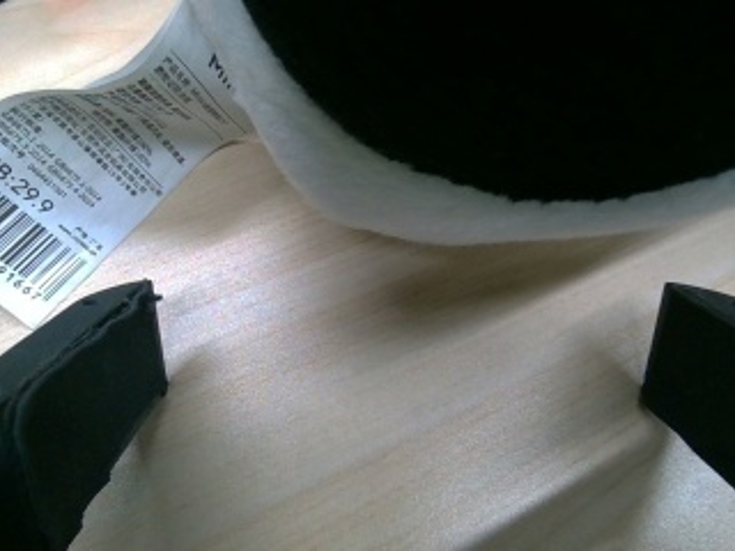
Prompt: What's the distance to the point at (161, 184) from the camera position? Round it. Tell me briefly.
Response: 11 cm from the camera.

Prompt: Report the depth value at the point at (226, 421). Round it. Tell me briefly.
Response: Roughly 9 cm from the viewpoint.

Prompt: What's the distance to the point at (699, 230) from the camera position? Round it. Tell me briefly.
Response: 11 cm from the camera.

Prompt: does the point at (145, 109) exceed 4.5 cm in distance from the camera
Response: Yes

Prompt: Depth estimate for the point at (315, 455), please. Round it. Tell me briefly.
Response: Estimated at 9 cm.

Prompt: Straight-line distance, the point at (161, 184) to the point at (699, 230)? Round it. Tell me briefly.
Response: It's about 12 cm.

Prompt: how about the point at (329, 228), is it farther than 7 cm from the camera
Response: Yes

Prompt: the depth at the point at (334, 393)? Round it. Tell me briefly.
Response: Close to 10 cm.

